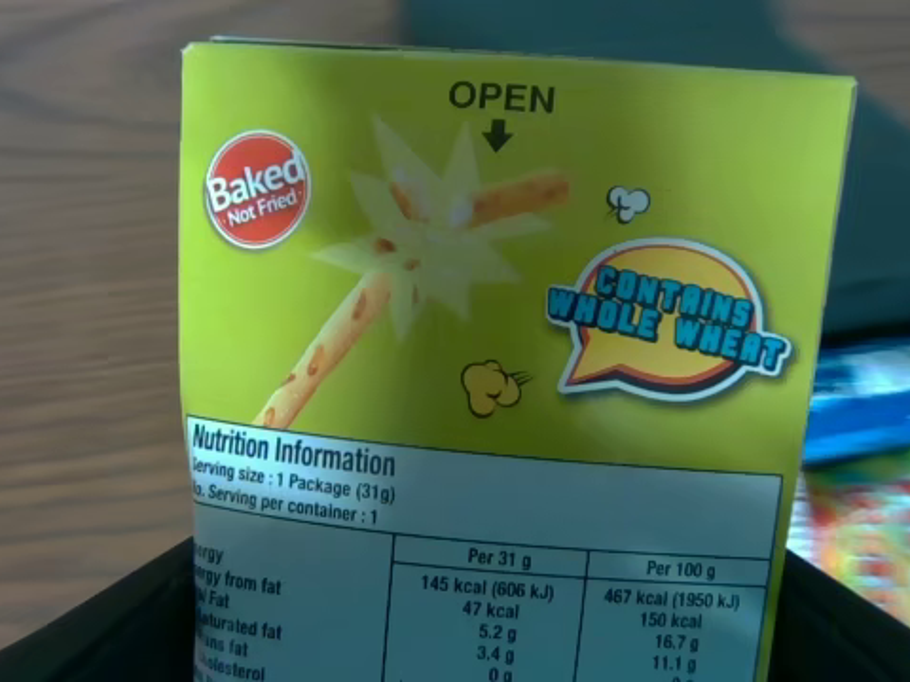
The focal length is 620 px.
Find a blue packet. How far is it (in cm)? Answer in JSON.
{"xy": [895, 400], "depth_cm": 22.1}
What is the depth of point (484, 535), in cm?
7.5
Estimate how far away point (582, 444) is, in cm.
7.4
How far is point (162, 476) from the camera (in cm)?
23.3
